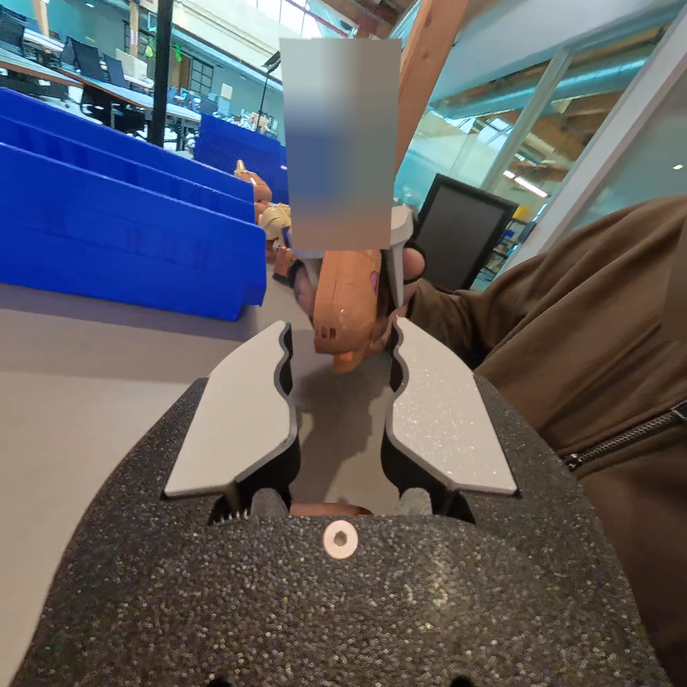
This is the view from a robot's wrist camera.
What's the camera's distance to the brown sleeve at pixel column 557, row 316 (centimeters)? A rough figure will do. About 26 centimeters from the camera.
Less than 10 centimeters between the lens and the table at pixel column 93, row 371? No.
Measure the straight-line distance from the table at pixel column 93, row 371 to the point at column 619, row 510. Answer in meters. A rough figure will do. About 0.34 meters, straight-line.
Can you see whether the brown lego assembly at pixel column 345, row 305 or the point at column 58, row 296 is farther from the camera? It's the point at column 58, row 296.
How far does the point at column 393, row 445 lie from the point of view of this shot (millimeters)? It's 71 millimeters away.
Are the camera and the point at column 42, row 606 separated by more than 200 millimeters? No.
